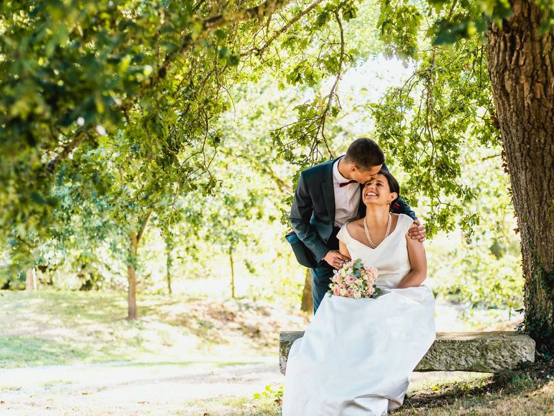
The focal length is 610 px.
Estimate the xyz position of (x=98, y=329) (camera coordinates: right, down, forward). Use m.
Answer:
(-4.52, 3.08, 15.51)

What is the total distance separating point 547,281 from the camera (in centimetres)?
531

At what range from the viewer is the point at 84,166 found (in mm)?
3683

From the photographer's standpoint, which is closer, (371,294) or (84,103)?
(84,103)

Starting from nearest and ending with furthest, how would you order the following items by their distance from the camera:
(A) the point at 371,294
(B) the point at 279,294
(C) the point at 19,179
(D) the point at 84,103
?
(D) the point at 84,103 < (C) the point at 19,179 < (A) the point at 371,294 < (B) the point at 279,294

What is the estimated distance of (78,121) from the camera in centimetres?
247

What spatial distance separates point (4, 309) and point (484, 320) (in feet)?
41.4

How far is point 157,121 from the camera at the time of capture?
12.1 feet

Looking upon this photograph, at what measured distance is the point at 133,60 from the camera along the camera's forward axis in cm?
289

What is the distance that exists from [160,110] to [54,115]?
1334 millimetres

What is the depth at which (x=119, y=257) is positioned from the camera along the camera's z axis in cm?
1497

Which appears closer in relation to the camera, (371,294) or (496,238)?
(371,294)

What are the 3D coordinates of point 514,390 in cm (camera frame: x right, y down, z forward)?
(187, 144, 482)

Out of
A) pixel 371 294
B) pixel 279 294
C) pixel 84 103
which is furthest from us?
pixel 279 294

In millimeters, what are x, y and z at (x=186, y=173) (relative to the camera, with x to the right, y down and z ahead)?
(-911, -350, 6173)

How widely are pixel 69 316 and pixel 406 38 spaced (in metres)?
12.7

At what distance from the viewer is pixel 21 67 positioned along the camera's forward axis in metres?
2.12

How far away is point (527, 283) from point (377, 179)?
5.68ft

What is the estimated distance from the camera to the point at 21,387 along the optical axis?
8584 mm

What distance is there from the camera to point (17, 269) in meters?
2.97

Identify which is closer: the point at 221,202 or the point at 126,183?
the point at 126,183

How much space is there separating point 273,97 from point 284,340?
1086cm

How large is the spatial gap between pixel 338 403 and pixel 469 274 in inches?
437
